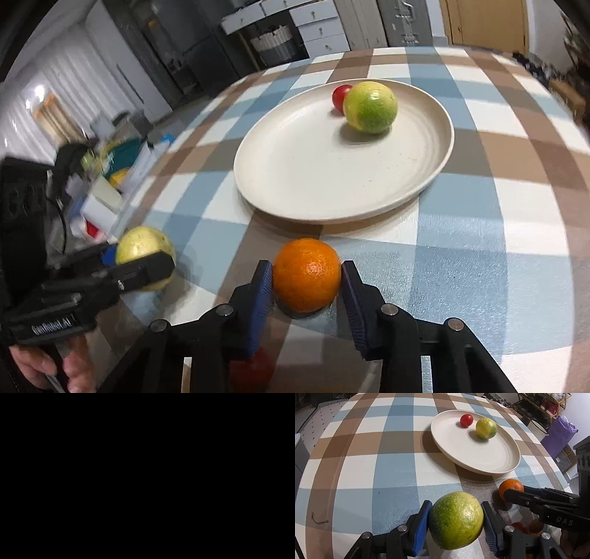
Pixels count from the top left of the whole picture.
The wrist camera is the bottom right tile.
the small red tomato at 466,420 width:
3.1 cm
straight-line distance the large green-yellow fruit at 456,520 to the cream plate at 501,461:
19.7 cm
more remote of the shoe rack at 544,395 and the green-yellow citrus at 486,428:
the shoe rack
